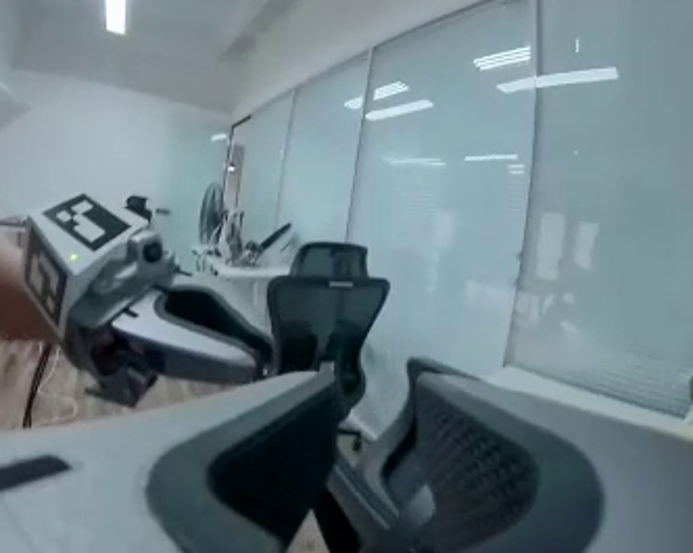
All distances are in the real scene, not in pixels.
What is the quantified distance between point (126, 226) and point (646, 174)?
114.6cm

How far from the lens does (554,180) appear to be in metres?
0.878

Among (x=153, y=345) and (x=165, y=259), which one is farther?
(x=165, y=259)

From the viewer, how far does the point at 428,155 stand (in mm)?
1317

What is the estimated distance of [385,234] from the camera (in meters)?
1.577

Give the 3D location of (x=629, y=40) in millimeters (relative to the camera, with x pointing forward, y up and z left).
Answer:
(571, 724, -883)

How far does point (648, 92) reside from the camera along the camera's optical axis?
0.575 meters

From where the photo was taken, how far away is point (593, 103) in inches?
28.32

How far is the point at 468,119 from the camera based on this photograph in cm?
112.6

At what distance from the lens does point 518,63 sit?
90.7 cm

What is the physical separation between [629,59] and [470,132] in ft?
2.154

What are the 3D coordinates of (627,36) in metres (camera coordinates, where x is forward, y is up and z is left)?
(0.571, 0.742, -0.880)

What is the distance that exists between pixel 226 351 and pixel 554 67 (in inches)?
49.70

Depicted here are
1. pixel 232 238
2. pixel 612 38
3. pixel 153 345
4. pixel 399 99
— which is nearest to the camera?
pixel 153 345

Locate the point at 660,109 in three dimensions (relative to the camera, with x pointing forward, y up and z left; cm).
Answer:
(55.8, 45.9, -91.1)

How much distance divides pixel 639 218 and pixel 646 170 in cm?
14.8

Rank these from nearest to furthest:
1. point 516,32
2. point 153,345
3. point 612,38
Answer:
point 153,345 → point 612,38 → point 516,32

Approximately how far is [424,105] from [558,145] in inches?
27.32

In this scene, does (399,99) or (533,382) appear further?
(399,99)

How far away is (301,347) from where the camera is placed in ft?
4.251

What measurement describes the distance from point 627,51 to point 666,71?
0.496 ft

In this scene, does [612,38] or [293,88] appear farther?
[293,88]

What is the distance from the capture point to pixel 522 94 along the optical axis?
3.014 ft
